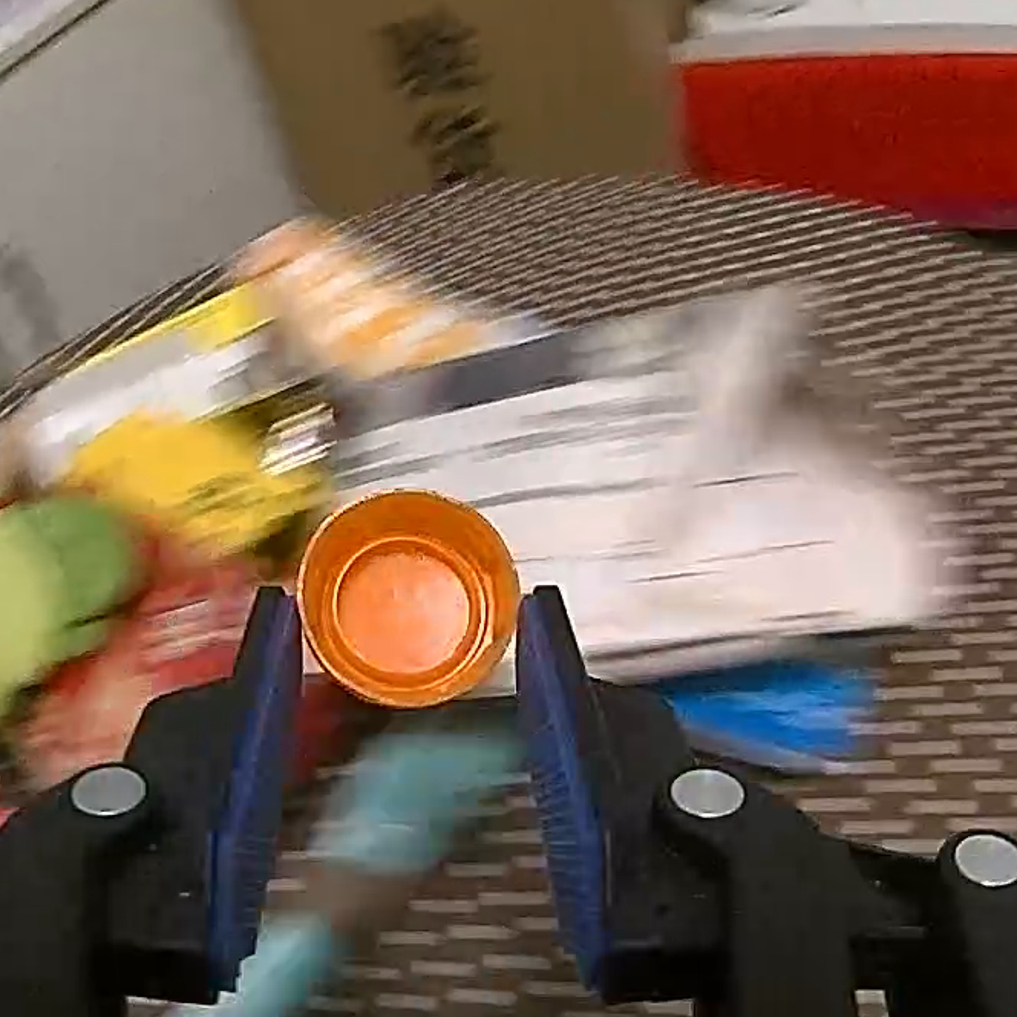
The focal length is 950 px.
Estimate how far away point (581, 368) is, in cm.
25.1
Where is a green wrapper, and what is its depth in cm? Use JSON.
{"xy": [35, 601], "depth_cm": 23.1}
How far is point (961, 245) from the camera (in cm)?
32.1
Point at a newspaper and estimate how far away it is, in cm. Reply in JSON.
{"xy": [682, 478], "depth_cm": 21.4}
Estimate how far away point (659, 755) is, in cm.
8.4
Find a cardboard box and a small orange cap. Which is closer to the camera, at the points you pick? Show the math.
Cardboard box: pixel (452, 3), depth ≈ 97.5 cm
Small orange cap: pixel (406, 616), depth ≈ 12.6 cm
Compare the depths: 12.6 < 97.5
Closer to the camera: small orange cap
